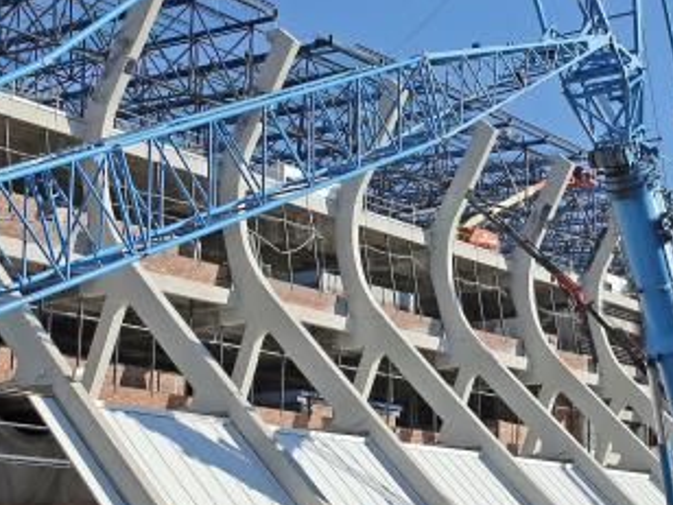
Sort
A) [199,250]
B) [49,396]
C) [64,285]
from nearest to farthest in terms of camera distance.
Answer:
[64,285], [49,396], [199,250]

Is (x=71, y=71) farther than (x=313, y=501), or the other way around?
(x=71, y=71)

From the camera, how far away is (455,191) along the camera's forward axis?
52.6 metres

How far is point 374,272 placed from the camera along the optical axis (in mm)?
59775

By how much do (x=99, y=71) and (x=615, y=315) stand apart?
95.4 ft

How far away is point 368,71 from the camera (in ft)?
117

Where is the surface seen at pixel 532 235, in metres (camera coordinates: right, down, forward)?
(7.51, -0.67, 57.97)

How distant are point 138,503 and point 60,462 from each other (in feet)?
7.25

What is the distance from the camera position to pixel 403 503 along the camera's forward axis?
43928mm

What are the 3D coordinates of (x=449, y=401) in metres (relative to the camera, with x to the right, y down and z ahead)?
(3.67, 4.82, 49.25)

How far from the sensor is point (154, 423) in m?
41.2

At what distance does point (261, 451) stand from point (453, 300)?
14.1 metres

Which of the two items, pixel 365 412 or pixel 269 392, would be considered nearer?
pixel 365 412

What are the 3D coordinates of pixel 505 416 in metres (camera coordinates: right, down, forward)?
(7.14, 6.89, 63.74)

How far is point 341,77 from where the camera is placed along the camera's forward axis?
3452cm

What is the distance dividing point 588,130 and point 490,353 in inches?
547

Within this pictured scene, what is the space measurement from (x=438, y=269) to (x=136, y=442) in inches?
684

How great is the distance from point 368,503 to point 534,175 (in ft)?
83.3

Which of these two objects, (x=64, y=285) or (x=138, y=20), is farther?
(x=138, y=20)

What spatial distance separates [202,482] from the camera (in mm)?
38832

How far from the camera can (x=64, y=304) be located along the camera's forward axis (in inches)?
1833

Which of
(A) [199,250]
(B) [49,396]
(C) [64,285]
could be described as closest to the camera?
(C) [64,285]

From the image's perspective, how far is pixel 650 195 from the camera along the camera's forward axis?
39643 millimetres
